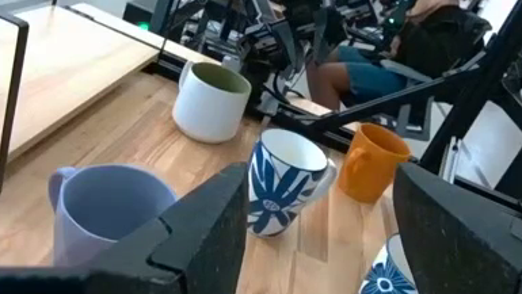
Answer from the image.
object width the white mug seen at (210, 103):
93mm.
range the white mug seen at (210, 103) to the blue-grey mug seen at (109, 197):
270mm.
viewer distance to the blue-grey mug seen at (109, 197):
366mm.
